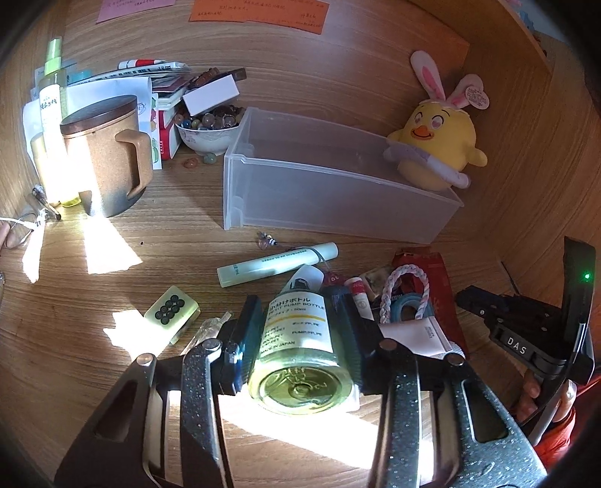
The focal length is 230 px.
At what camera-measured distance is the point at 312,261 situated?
19.7 centimetres

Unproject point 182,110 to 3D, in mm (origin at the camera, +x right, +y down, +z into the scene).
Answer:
(-167, -188, 256)

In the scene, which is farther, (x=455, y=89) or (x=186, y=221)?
(x=455, y=89)

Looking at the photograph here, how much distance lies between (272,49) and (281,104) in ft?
0.334

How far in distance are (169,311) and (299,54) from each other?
1.278 feet

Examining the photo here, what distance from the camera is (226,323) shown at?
94mm

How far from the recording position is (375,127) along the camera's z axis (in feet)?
1.340

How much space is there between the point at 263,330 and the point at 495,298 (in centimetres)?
22.6

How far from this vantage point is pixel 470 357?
0.531 feet

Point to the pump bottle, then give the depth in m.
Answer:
(297, 338), 0.081 m

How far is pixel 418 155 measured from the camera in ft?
1.019

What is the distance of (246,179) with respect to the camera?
17.8 centimetres

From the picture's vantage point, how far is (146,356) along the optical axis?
0.066 metres

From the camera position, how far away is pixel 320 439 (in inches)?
4.18

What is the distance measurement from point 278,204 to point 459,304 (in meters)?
0.213

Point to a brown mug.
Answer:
(101, 161)

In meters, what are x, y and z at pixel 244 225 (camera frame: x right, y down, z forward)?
(-0.055, -0.017, 0.221)

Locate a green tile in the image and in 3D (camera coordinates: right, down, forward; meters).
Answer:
(171,309), at (-0.086, 0.045, 0.131)

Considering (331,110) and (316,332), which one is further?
(331,110)

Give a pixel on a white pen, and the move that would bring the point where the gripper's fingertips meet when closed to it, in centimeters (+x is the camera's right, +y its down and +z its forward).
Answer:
[278,262], offset (-1.7, -1.9, 5.4)

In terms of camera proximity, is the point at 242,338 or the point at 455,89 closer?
the point at 242,338
